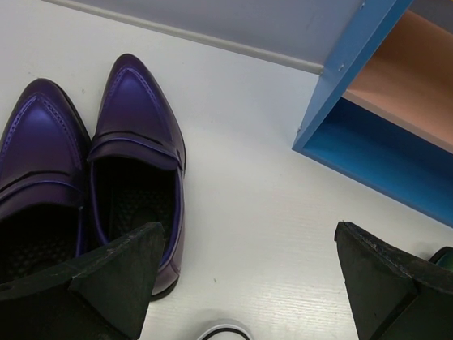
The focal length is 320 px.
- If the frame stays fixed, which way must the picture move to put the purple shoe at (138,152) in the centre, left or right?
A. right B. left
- A
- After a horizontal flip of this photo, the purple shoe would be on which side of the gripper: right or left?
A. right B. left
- A
